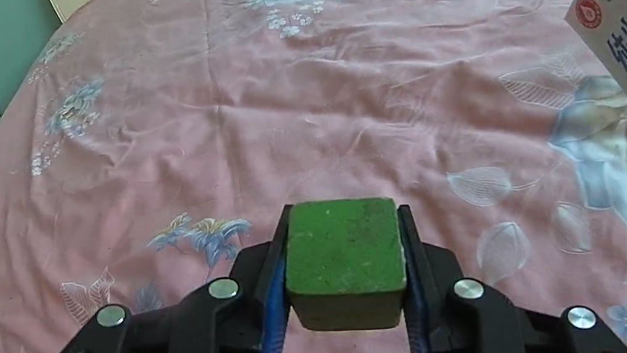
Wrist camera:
**Question:** The green block at (344, 281): how wide?
**Answer:** Roughly 2.9 centimetres.

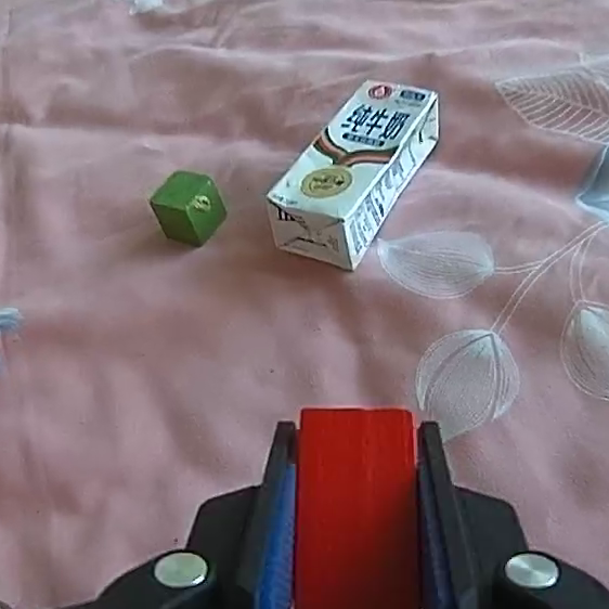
**Question:** The white box at (334, 201): how wide?
**Answer:** Roughly 5.5 centimetres.

